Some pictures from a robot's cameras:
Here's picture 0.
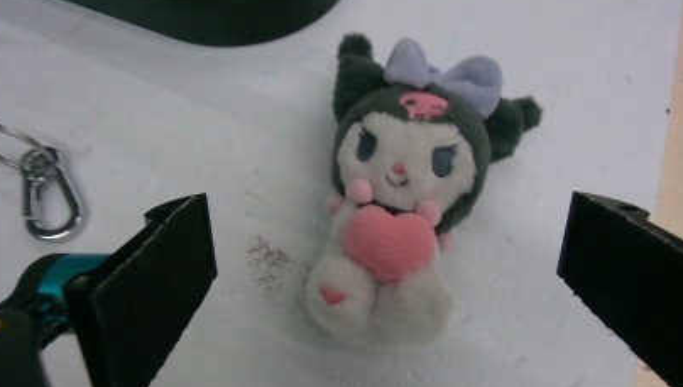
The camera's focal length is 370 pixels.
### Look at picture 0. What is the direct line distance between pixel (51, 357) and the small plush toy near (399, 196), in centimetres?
15.4 centimeters.

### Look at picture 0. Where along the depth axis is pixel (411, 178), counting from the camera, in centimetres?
12.7 centimeters.

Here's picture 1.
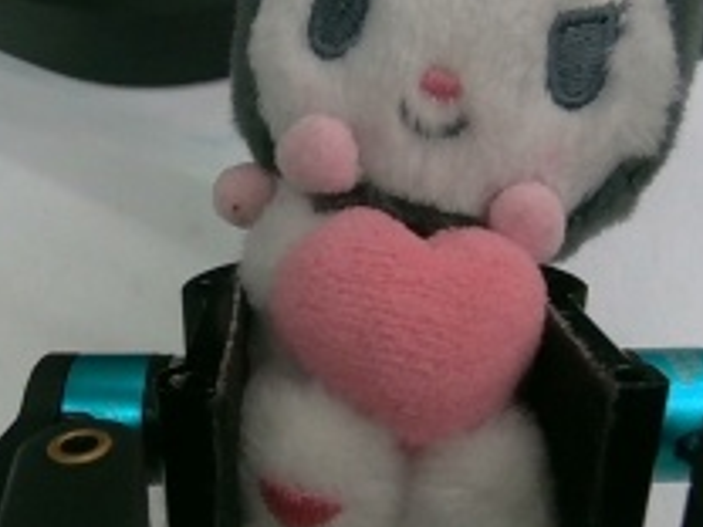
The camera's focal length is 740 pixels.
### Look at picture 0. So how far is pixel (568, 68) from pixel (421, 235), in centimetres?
16.6 centimeters.

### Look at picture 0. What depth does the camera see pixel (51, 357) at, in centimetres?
15.0 centimeters.

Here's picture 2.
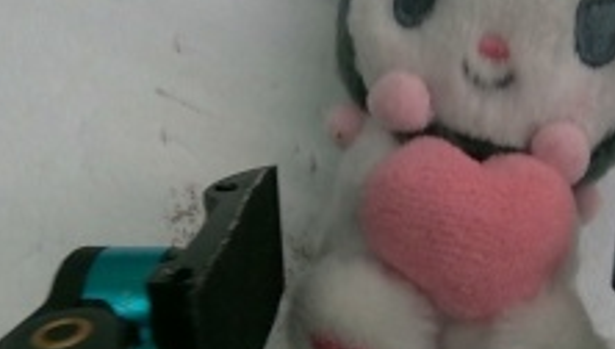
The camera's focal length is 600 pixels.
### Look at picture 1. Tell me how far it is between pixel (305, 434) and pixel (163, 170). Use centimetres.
14.0 centimeters.

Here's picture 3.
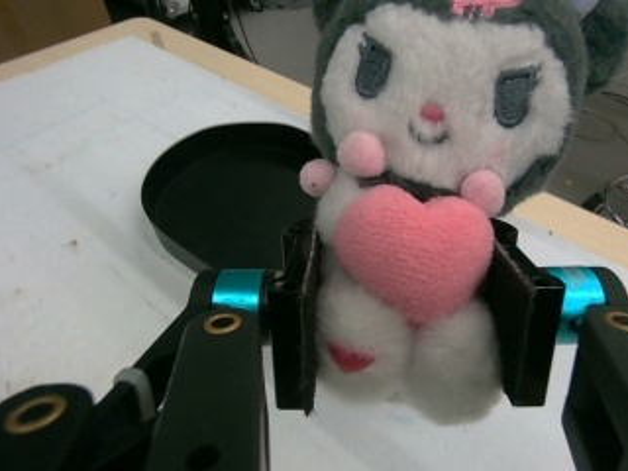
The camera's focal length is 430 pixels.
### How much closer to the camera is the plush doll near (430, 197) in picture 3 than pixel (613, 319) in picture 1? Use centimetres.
10.8 centimeters.

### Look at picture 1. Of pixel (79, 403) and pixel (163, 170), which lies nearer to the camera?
Pixel (79, 403).

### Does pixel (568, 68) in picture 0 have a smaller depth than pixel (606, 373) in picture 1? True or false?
False.

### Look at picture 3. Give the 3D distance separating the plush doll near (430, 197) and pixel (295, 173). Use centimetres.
31.4 centimeters.

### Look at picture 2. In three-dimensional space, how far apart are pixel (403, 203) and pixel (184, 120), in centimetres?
7.4 centimeters.

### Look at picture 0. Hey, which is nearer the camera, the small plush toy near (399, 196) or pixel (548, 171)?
The small plush toy near (399, 196).

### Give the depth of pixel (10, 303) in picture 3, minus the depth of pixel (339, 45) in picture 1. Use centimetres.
23.4 centimeters.

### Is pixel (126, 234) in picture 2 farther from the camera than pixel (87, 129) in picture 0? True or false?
False.

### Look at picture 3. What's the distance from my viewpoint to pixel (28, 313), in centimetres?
30.9 centimeters.

